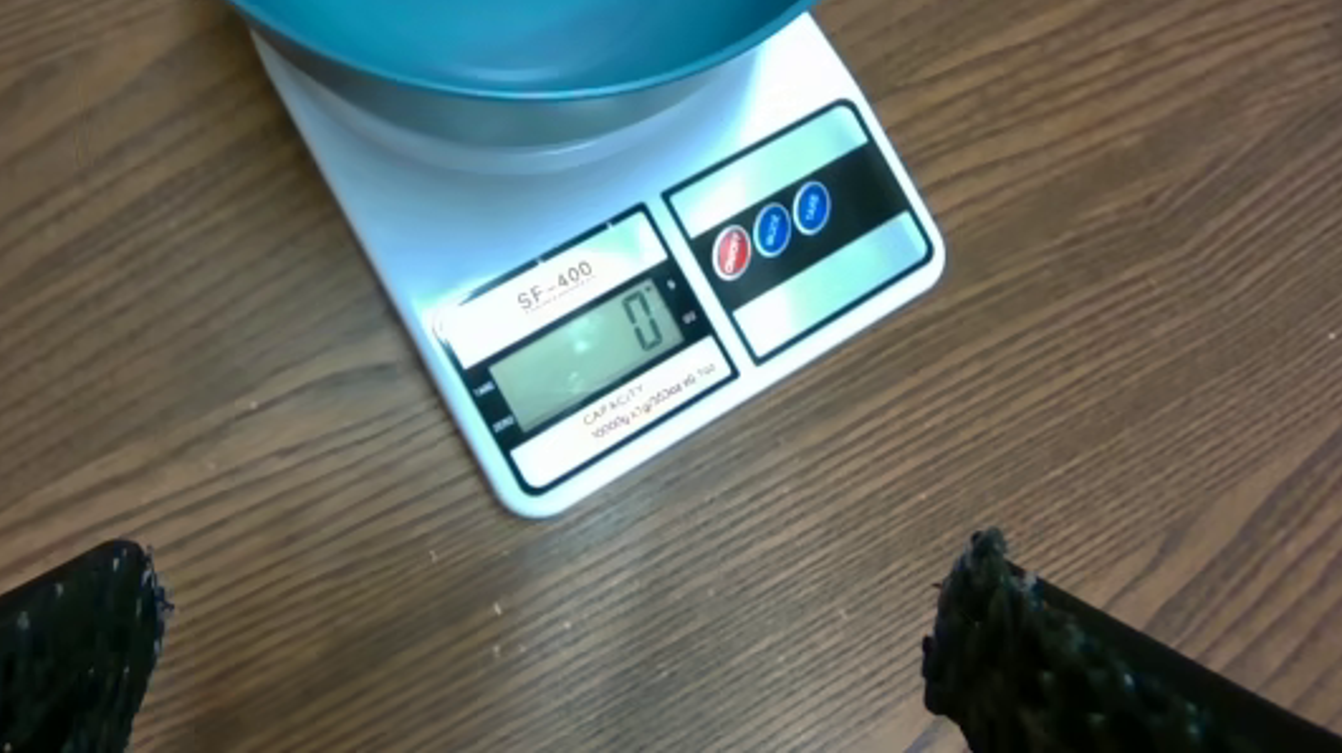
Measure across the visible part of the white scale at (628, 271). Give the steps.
Real size ~ 15.0 cm
Edges: (387, 289), (833, 50)
Size in pixels = sqrt((833 - 387)**2 + (289 - 50)**2) = 506 px
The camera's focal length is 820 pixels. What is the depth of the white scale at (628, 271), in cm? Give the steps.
Depth = focal length * real size / size in pixels = 820 * 15.0 / 506 = 24.3 cm
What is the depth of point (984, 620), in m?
0.087
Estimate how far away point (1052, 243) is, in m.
0.267
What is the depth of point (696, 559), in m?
0.232
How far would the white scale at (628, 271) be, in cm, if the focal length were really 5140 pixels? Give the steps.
Depth = focal length * real size / size in pixels = 5140 * 15.0 / 506 = 152.4 cm
